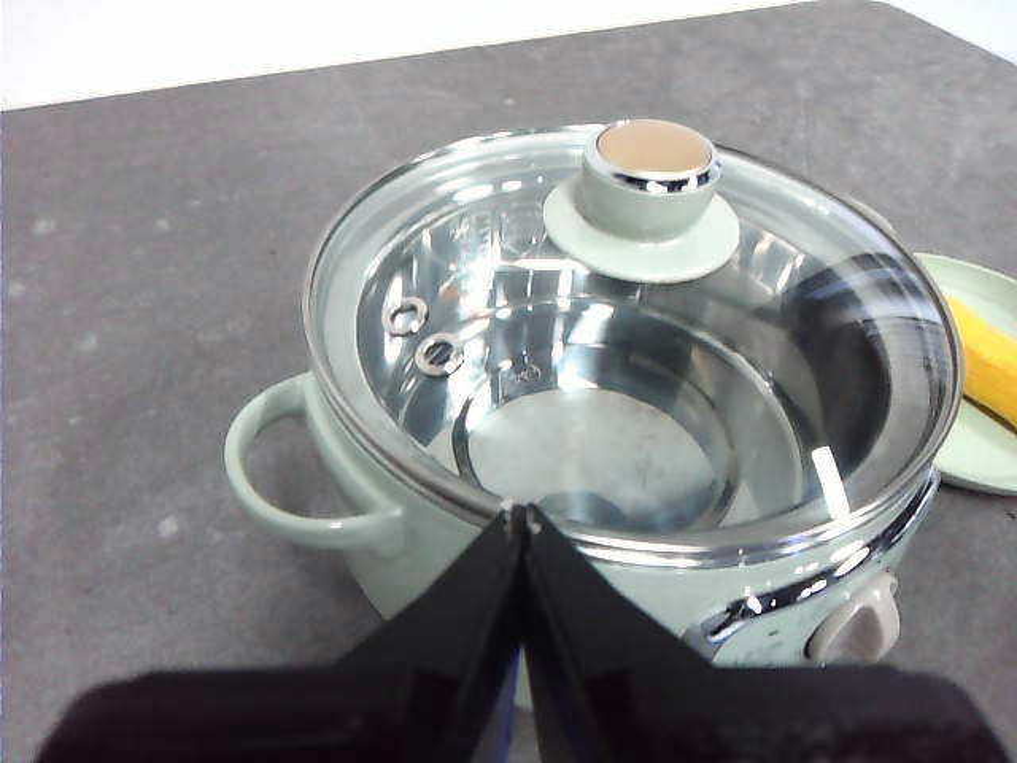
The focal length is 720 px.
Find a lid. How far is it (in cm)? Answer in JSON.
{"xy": [733, 377], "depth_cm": 36.4}
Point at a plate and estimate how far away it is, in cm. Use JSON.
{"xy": [976, 460], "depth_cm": 40.3}
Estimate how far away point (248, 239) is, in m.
0.52
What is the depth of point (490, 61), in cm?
75.6
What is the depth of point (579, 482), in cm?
36.5
